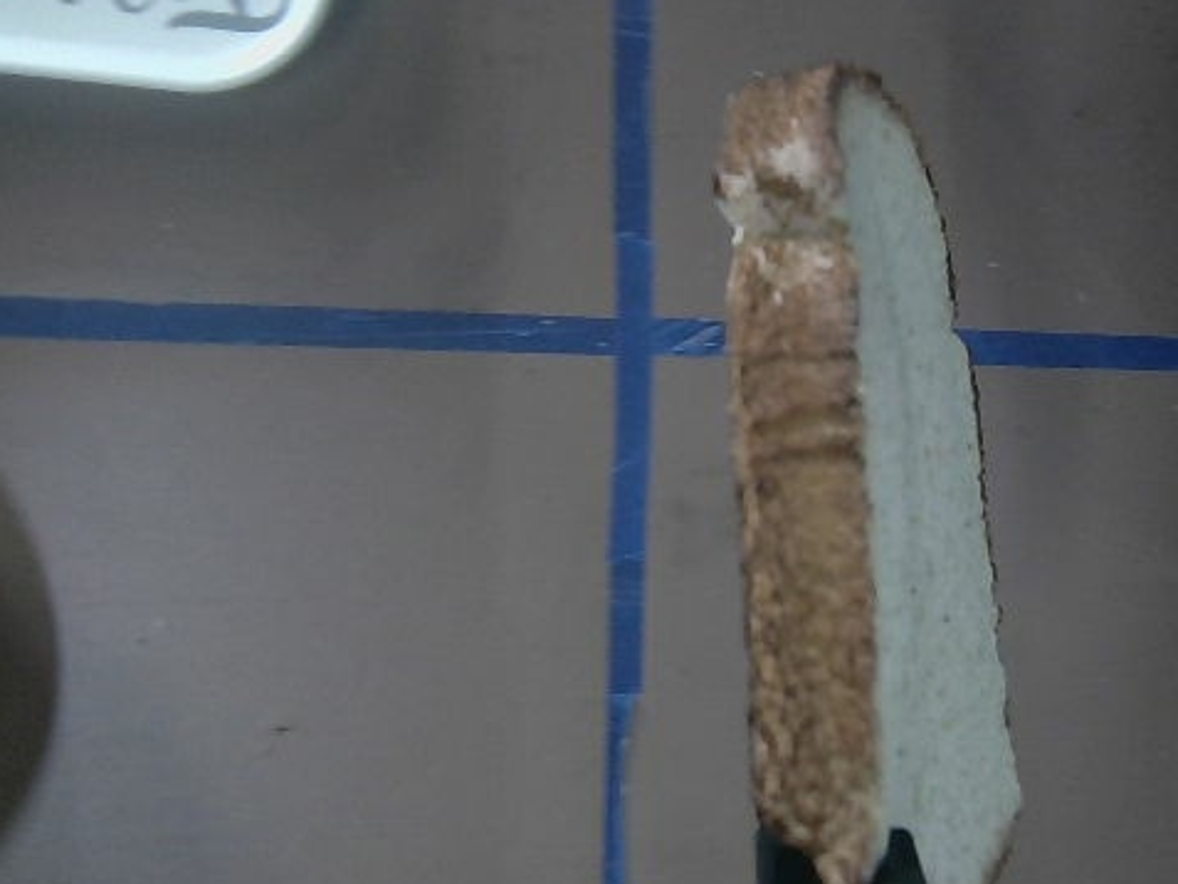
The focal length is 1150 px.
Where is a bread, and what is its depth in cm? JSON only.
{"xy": [877, 682], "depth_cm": 13.5}
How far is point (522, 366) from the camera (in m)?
0.304
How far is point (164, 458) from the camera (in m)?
0.292
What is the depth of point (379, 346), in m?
0.297
